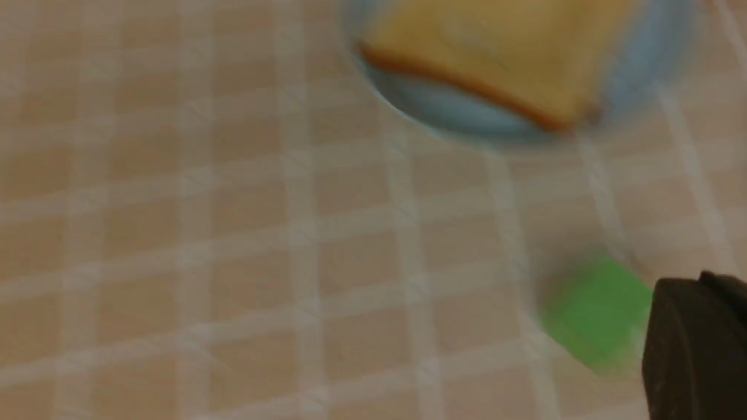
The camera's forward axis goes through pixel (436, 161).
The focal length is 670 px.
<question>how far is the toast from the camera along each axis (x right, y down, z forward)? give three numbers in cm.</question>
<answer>[4.0, -8.4, 37.8]</answer>
